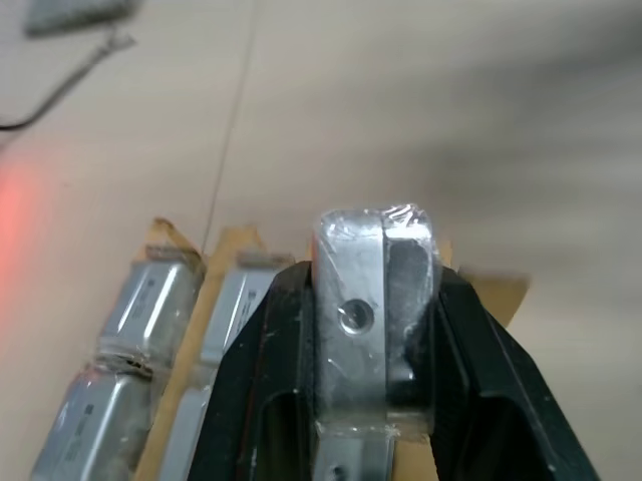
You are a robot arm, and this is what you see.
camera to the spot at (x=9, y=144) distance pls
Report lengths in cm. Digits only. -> 31.7
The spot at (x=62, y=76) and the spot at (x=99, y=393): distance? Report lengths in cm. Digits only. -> 34.5
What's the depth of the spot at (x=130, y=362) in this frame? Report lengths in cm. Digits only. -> 14.8
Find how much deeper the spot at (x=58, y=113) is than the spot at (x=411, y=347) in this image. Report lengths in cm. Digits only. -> 26.0
